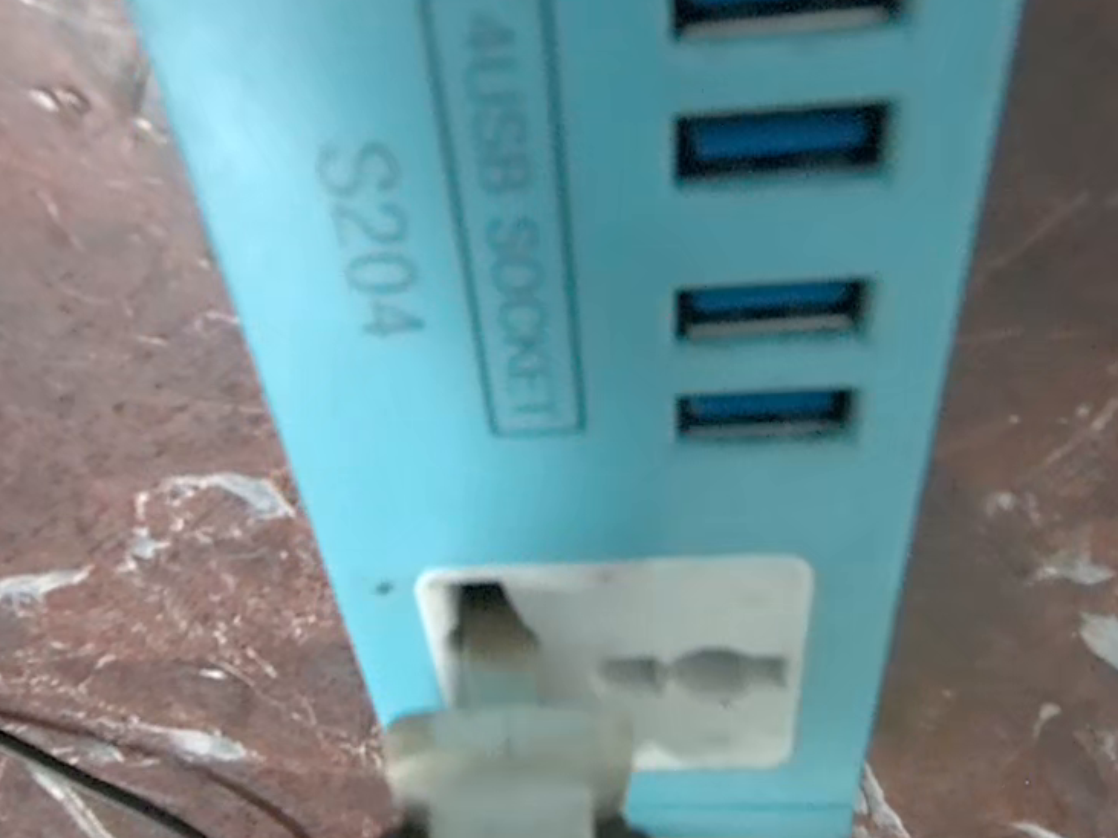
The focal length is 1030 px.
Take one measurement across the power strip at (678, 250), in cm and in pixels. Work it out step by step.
Physical size ≈ 5.0 cm
Opposite edges: (179, 146), (956, 308)
Apparent size = sqrt((956 - 179)^2 + (308 - 146)^2) = 794 px
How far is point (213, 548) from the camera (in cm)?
13.9
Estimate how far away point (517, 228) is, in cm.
6.5
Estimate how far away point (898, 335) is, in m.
0.069
